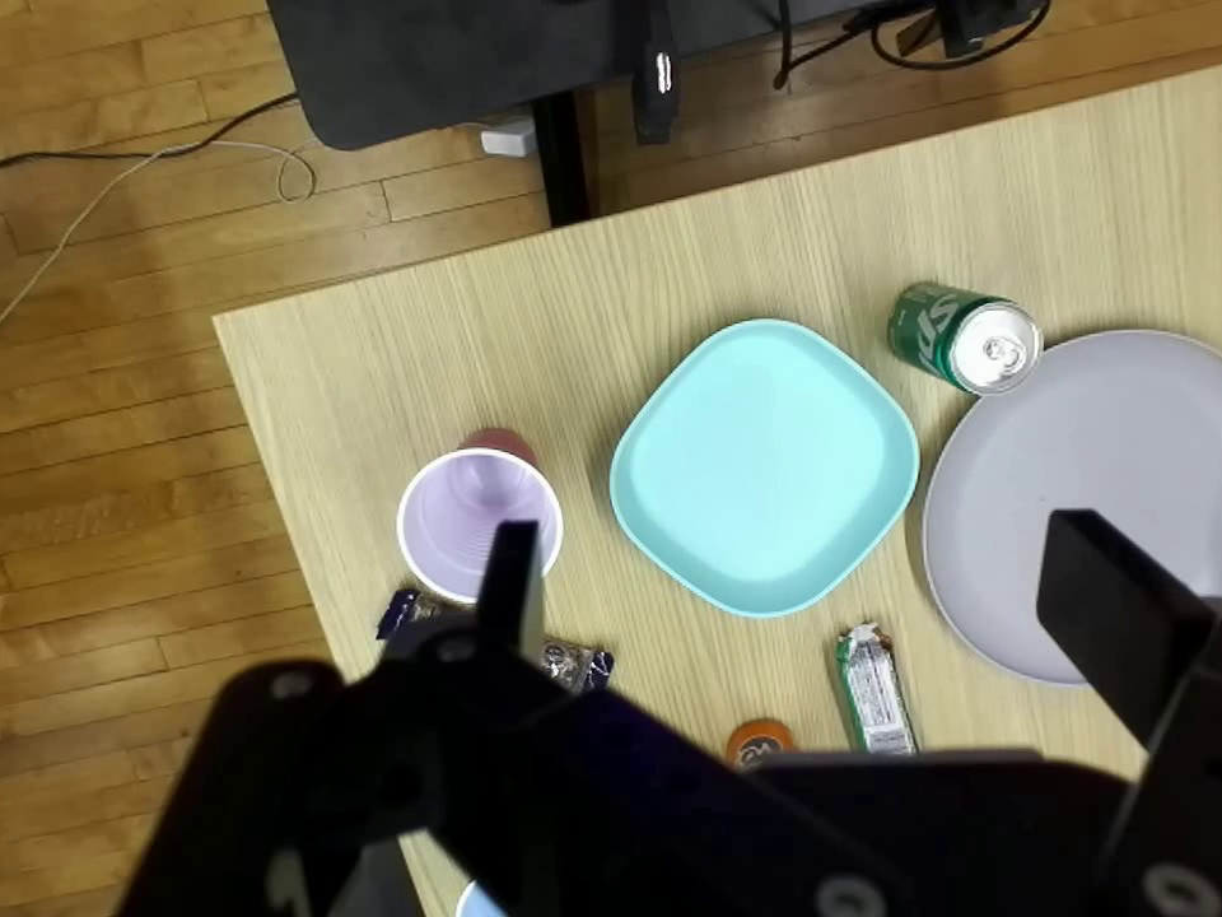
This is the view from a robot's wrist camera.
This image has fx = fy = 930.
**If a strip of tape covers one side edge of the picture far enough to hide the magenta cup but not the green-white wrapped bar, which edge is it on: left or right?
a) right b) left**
b)

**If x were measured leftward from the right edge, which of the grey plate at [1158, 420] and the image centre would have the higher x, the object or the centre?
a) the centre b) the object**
a)

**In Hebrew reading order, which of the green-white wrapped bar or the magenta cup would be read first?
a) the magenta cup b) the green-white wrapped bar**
b)

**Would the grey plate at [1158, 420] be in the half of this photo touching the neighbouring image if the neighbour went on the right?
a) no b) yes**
b)

